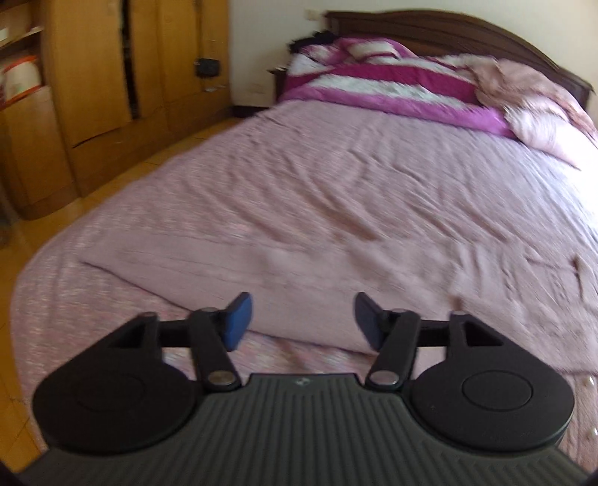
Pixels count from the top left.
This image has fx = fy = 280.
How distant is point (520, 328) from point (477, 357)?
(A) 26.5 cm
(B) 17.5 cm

A

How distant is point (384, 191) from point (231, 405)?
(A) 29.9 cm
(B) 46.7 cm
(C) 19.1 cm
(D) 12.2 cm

B

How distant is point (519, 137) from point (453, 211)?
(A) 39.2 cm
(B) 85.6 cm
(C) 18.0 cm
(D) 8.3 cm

B

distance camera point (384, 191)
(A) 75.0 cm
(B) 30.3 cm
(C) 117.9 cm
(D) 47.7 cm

D

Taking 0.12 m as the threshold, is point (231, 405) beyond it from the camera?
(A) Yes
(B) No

B

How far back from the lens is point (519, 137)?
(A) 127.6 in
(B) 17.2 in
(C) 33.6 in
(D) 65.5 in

C

